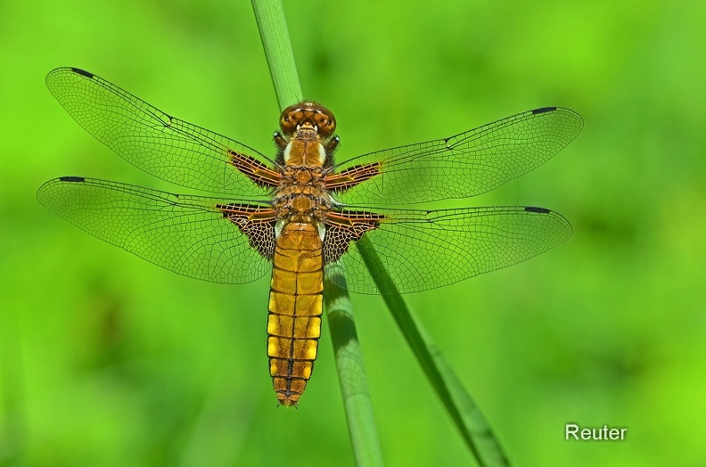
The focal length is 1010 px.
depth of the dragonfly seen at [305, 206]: 138 millimetres
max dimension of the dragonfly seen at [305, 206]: 74 millimetres
